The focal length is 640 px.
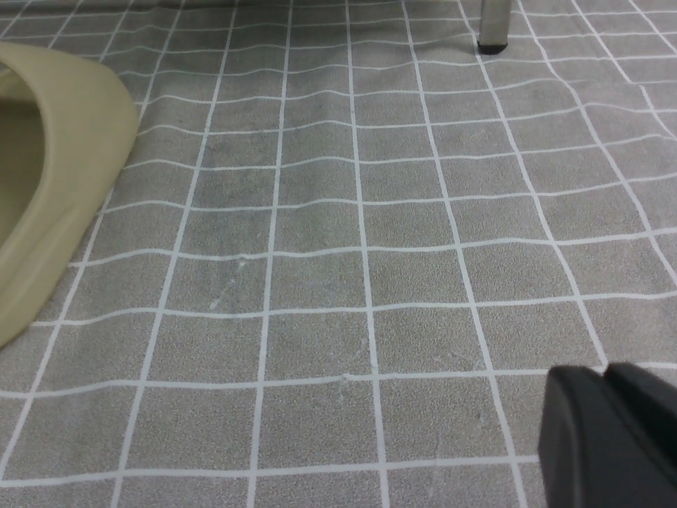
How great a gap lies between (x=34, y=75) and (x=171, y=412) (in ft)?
0.625

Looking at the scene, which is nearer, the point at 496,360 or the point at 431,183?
the point at 496,360

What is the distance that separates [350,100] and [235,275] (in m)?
0.179

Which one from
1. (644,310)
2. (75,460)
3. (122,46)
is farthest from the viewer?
(122,46)

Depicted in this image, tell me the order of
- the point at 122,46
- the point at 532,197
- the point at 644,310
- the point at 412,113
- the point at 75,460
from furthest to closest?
the point at 122,46, the point at 412,113, the point at 532,197, the point at 644,310, the point at 75,460

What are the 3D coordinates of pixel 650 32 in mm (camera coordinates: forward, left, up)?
(500, -241, 172)

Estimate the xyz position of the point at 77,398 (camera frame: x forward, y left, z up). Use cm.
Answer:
(26.3, 10.7, -6.0)

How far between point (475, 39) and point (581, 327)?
0.965 ft

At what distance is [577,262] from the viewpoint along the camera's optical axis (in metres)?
0.318

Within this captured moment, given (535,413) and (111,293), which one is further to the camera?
(111,293)

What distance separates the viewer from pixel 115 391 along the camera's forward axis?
264 mm

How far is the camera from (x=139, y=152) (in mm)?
397

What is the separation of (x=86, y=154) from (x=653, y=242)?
0.976ft

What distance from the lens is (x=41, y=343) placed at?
287 millimetres

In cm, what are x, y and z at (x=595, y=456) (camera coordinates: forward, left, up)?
(8.5, -3.4, -2.7)

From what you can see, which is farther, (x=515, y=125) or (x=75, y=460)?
(x=515, y=125)

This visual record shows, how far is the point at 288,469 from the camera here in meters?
0.239

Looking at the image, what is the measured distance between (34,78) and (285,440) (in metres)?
0.223

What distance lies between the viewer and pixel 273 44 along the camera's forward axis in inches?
20.23

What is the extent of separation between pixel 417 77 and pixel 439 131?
0.243 feet

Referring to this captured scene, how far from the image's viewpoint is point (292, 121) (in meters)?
0.423

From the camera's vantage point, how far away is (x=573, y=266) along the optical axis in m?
0.315

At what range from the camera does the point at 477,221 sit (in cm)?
34.0
